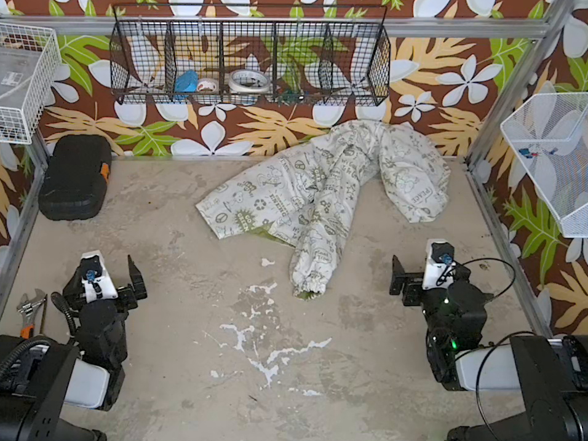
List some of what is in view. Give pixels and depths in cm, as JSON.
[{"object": "black tool case", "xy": [77, 171], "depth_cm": 112.4}]
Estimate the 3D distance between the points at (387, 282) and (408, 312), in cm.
7.6
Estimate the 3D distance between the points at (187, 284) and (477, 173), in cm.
88.2
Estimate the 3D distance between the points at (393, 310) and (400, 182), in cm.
30.4
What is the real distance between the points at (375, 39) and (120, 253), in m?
0.738
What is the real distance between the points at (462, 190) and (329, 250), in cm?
46.7
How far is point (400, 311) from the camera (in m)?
0.957
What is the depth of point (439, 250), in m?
0.777
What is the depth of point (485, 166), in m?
1.238
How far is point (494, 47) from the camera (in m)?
1.019
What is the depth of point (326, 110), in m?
1.161
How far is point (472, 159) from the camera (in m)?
1.247
